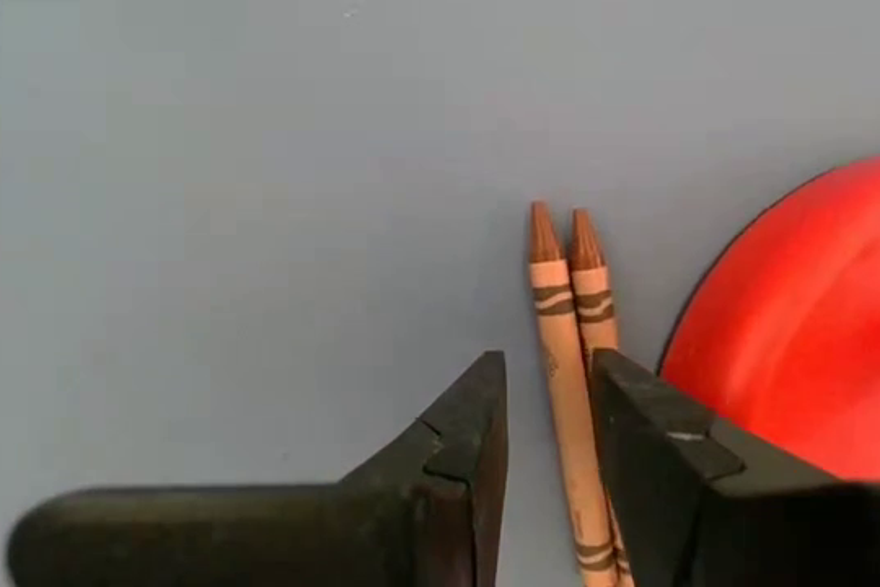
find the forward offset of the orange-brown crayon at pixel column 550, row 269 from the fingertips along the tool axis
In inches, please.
I'd say 0.6 in.
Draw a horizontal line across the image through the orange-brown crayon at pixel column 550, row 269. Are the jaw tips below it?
Yes.
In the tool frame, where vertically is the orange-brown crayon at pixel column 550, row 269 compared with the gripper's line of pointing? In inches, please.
A correction of 0.8 in up.
